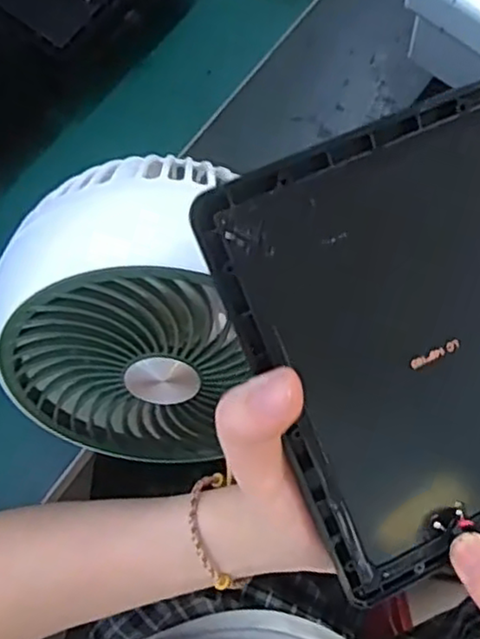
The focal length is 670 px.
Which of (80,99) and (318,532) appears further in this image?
(80,99)

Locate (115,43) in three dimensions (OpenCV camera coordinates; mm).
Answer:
(-73, -166, 433)

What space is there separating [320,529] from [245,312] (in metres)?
0.084

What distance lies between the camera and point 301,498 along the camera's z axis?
225mm

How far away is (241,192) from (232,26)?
30.4cm

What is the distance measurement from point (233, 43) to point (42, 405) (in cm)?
27.4

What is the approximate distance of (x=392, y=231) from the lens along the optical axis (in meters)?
0.211

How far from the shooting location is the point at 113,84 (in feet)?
1.465

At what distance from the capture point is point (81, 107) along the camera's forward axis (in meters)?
0.444

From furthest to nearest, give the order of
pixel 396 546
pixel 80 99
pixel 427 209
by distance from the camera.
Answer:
pixel 80 99 > pixel 396 546 > pixel 427 209

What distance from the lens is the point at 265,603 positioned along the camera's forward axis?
0.525 metres

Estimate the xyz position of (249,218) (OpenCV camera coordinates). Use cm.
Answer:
(0.3, -2.8, 19.2)

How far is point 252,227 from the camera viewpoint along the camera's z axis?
0.194 meters

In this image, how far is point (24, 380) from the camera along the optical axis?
0.975 ft

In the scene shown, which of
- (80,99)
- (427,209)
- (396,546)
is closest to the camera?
(427,209)

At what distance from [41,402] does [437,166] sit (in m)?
0.196

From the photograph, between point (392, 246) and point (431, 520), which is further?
point (431, 520)

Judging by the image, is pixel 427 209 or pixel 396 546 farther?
pixel 396 546

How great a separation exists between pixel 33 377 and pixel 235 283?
0.137 m

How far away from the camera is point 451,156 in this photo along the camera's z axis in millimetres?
207

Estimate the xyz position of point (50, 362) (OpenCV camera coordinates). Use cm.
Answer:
(-7.9, 1.9, 29.8)

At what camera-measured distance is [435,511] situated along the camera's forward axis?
0.797ft
